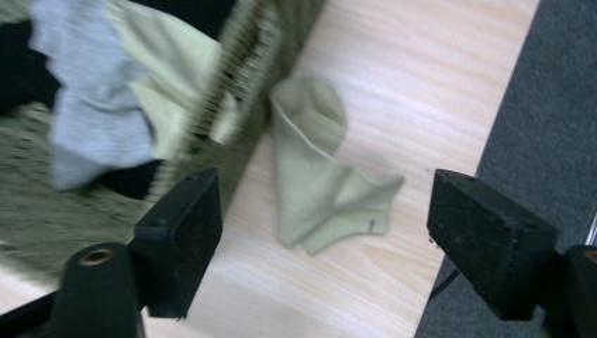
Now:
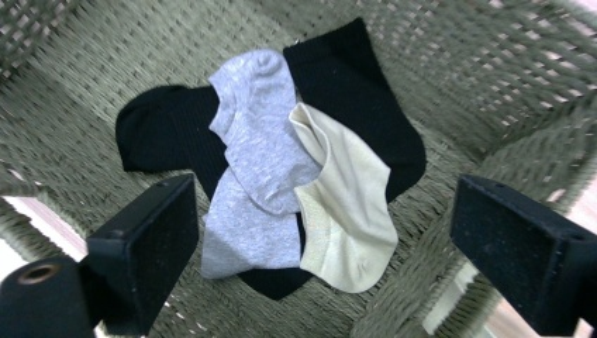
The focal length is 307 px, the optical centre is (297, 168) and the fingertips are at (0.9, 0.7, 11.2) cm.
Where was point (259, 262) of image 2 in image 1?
[111, 160]
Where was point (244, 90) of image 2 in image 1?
[62, 6]
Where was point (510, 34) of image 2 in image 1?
out of view
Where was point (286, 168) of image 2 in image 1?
[115, 66]
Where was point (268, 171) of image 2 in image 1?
[95, 71]
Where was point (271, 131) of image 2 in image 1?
[95, 37]
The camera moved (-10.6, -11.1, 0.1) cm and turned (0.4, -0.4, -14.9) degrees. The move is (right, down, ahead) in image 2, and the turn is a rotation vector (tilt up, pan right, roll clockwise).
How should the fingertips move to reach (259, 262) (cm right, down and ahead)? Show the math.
Same point in image 1: (111, 160)
Lens distortion: small
Corrected for the turn = (111, 160) rotated by (-0.4, 0.4, 14.9) degrees = (122, 115)
Shift in y = 115 - 262 = -147 px
Pixels from centre = 115 - 168 = -53 px
Depth = (focal length * move down - pixels from centre * move ahead) / shift = (307 * (-11.1) - (-53) * 0.1) / (-147) = (-3407.7 - (-5.3)) / (-147) = -3402.4 / (-147) = 23.1 cm
Right of the camera = (x - centre x) * depth / focal length = (259 - 297) * 23.1 / 307 = -2.9 cm
Down from the camera = (y - centre y) * depth / focal length = (262 - 168) * 23.1 / 307 = 7.1 cm
From the fingertips = (right, down, depth) - fingertips = (-2.9, 7.1, 23.1) - (0.9, 0.7, 11.2) = (-3.8, 6.4, 11.9) cm
Would closing now pinch that exact spot? no
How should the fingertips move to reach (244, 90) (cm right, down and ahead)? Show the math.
Same point in image 1: (62, 6)
Lens distortion: small
Corrected for the turn = (62, 6) rotated by (-0.4, 0.4, 14.9) degrees = (115, -45)
Shift in y = -45 - 90 = -135 px
Pixels from centre = -45 - 168 = -213 px
Depth = (focal length * move down - pixels from centre * move ahead) / shift = (307 * (-11.1) - (-213) * 0.1) / (-135) = (-3407.7 - (-21.3)) / (-135) = -3386.4 / (-135) = 25.1 cm
Right of the camera = (x - centre x) * depth / focal length = (244 - 297) * 25.1 / 307 = -4.3 cm
Down from the camera = (y - centre y) * depth / focal length = (90 - 168) * 25.1 / 307 = -6.4 cm
From the fingertips = (right, down, depth) - fingertips = (-4.3, -6.4, 25.1) - (0.9, 0.7, 11.2) = (-5.2, -7.1, 13.9) cm
Would closing now pinch that exact spot? no
